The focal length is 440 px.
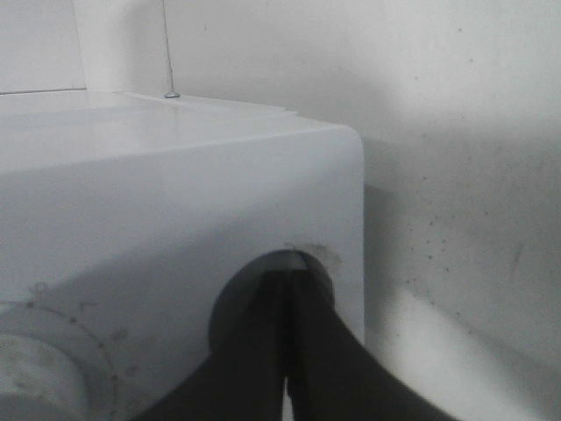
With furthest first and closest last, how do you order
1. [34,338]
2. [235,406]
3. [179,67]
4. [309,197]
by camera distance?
[179,67], [309,197], [34,338], [235,406]

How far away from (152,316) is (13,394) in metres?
0.030

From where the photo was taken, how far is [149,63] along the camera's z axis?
387 mm

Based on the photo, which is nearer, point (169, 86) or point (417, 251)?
point (417, 251)

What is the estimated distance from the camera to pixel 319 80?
0.510 feet

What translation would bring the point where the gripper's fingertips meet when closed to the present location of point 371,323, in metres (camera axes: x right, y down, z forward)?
(0.031, 0.014, 0.032)

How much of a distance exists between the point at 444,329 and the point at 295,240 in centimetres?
5.1

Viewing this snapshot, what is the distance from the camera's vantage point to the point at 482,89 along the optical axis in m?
0.098

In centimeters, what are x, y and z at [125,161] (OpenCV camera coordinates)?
(-3.0, -0.6, 8.5)

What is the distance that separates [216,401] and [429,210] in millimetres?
79

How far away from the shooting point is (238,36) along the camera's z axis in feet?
0.696

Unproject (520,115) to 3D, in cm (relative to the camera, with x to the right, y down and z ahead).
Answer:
(5.0, -1.6, 9.1)

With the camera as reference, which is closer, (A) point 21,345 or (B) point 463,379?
(A) point 21,345

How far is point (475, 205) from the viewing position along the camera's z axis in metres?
0.105

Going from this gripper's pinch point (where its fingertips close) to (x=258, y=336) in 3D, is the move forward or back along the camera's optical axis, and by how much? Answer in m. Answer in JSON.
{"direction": "back", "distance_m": 0.035}

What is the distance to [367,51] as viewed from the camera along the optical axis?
130mm

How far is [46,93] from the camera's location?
78.7 cm

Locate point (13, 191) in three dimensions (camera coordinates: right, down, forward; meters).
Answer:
(-0.047, 0.000, 0.077)

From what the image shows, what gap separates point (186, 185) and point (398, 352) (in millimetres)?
93

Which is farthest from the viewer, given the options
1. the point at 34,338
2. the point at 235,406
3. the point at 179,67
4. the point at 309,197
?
the point at 179,67

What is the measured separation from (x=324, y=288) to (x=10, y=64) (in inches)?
33.50

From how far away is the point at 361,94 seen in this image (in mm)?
136

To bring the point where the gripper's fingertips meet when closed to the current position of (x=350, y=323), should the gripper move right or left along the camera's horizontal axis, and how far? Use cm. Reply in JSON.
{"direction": "right", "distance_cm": 1.9}

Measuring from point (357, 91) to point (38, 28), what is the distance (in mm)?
819

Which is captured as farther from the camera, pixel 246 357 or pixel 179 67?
pixel 179 67

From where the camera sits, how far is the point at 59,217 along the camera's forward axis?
0.082 meters

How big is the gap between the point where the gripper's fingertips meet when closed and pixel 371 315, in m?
0.045
